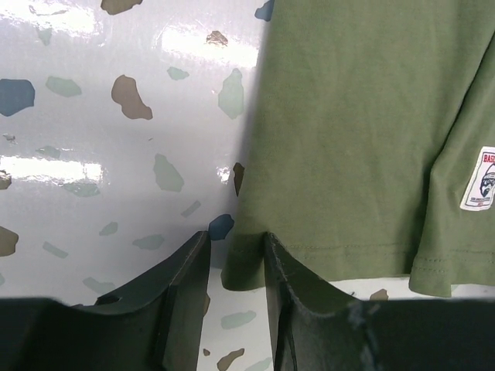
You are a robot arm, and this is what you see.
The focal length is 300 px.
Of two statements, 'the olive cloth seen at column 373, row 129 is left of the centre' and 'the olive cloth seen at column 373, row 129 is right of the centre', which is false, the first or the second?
the first
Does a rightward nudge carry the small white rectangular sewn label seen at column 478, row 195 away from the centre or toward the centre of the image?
away from the centre
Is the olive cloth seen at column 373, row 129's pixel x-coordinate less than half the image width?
no
